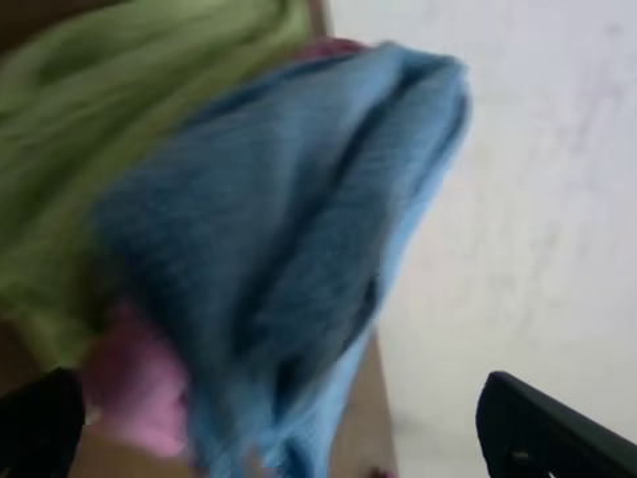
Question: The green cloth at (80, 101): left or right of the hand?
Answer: left

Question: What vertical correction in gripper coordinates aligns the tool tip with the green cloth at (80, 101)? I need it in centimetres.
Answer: up by 5.5

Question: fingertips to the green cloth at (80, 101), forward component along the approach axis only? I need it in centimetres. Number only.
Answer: 4.9

